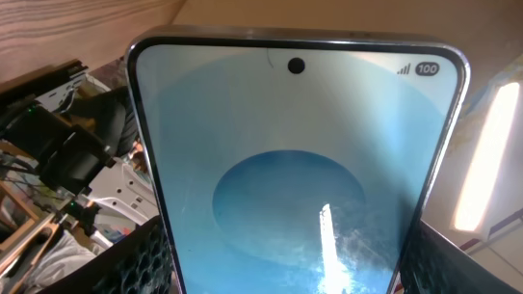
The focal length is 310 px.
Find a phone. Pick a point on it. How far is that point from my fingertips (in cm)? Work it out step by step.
Where the fingertips would meet: at (284, 232), depth ≈ 9.5 cm
Phone: at (297, 120), depth ≈ 7.0 cm
Ahead = object depth - fingertip depth = 7.0 - 9.5 = -2.5 cm
Right of the fingertips ≈ 0.3 cm
Down from the fingertips ≈ -3.4 cm
Total distance = sqrt(ahead^2 + right^2 + down^2) = sqrt((-2.5)^2 + 0.3^2 + (-3.4)^2) = 4.2 cm
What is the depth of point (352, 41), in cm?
6.3
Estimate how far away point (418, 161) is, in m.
0.07
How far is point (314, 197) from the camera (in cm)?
8.0
